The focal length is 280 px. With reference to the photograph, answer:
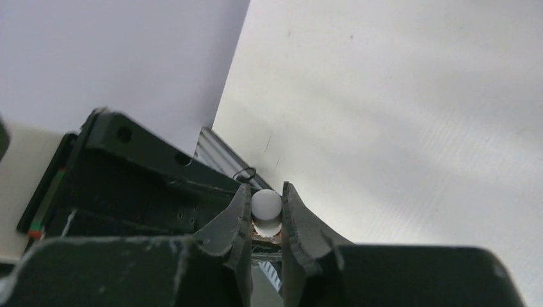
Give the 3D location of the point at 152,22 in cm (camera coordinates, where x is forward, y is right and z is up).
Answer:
(53.4, -23.2, 26.0)

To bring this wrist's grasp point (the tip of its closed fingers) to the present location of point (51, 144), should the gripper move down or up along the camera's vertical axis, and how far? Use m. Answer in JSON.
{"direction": "up", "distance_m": 0.023}

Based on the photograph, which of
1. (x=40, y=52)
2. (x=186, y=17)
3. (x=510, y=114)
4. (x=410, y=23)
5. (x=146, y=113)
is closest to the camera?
(x=510, y=114)

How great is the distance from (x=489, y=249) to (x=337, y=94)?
25.0 cm

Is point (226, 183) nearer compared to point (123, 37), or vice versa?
point (226, 183)

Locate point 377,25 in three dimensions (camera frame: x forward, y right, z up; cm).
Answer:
(35.5, 13.7, 16.8)

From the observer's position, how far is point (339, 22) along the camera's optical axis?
1.316 ft

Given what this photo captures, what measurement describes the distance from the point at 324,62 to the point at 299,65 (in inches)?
2.09

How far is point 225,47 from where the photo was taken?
63.3 cm

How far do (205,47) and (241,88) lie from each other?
0.134m

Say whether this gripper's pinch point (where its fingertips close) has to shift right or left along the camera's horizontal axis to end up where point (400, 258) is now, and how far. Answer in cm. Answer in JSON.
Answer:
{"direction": "right", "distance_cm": 1.7}

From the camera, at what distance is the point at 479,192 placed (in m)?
0.267

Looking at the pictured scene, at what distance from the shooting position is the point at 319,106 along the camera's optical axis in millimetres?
422

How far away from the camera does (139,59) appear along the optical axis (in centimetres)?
55.2

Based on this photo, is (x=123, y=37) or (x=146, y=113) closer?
(x=123, y=37)

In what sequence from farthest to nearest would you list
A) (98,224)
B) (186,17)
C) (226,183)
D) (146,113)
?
(146,113) → (186,17) → (226,183) → (98,224)

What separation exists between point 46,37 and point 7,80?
0.099 m

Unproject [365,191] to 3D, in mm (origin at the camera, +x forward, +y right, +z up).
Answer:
(357, 122, -46)

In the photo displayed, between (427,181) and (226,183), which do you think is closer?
(226,183)

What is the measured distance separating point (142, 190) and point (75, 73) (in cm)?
49.6

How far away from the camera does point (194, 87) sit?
64.2 centimetres

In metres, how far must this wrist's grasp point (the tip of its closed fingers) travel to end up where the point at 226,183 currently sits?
0.028

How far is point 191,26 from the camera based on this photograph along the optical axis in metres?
0.575

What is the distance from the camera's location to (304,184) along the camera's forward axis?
17.19 inches

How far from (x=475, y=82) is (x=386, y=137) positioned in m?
0.104

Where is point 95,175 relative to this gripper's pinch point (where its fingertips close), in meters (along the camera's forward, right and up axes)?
(-0.022, -0.081, 0.009)

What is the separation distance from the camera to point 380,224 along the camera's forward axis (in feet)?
1.121
